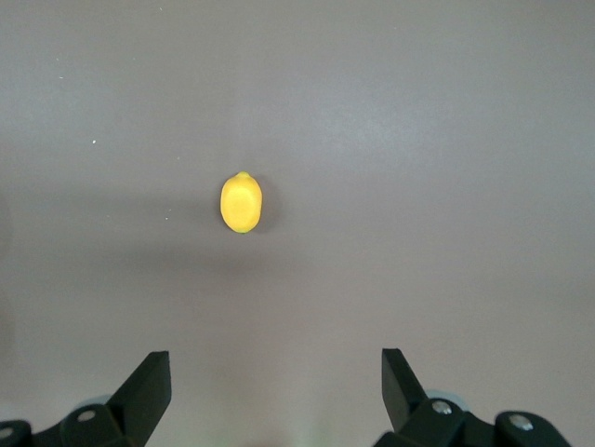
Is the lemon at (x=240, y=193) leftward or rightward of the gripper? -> left
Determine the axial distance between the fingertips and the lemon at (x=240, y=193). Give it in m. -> 0.359 meters
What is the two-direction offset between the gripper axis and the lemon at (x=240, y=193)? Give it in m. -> left by 0.070 meters and up by 0.064 meters
